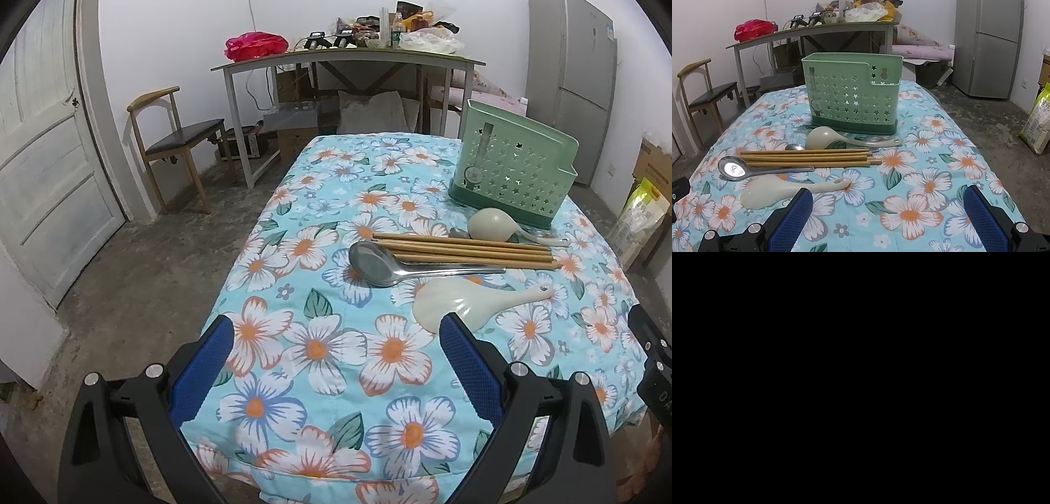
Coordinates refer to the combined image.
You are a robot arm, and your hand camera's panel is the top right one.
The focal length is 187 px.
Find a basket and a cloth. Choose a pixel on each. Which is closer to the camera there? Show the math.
Basket: at (853, 95), depth ≈ 31.2 cm
Cloth: at (919, 168), depth ≈ 27.5 cm
Compare the depths: 27.5 < 31.2
Answer: cloth
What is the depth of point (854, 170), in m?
0.266
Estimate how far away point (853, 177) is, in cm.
25.3
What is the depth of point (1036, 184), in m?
0.842
